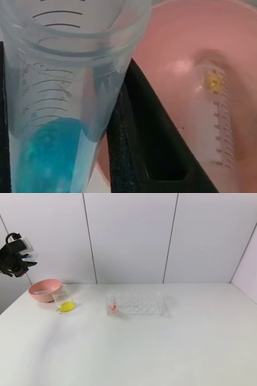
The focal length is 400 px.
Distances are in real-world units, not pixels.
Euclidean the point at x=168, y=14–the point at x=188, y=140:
9.6 centimetres.
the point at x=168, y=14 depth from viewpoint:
30.0 centimetres.
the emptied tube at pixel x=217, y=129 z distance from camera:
30.8 centimetres.
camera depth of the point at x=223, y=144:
29.9 centimetres.
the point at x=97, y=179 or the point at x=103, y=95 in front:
The point at x=103, y=95.
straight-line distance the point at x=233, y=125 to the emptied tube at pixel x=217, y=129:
2.8 centimetres.
